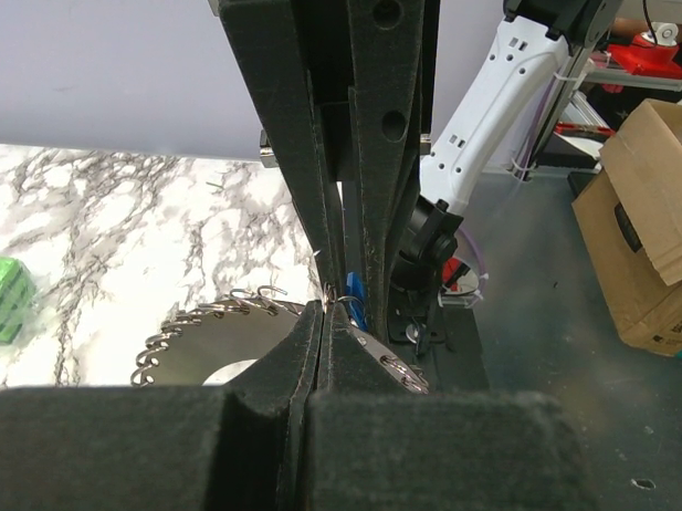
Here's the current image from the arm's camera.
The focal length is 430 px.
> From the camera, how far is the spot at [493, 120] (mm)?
It's roughly 434 mm from the lens.
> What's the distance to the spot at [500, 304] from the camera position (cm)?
Roughly 57.6 cm.
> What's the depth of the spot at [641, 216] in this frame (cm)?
Roughly 51.3 cm from the viewpoint.
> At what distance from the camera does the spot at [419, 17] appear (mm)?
I'd say 119 mm.
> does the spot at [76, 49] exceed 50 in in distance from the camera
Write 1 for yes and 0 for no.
0
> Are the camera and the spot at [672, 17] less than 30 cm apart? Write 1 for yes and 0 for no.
0
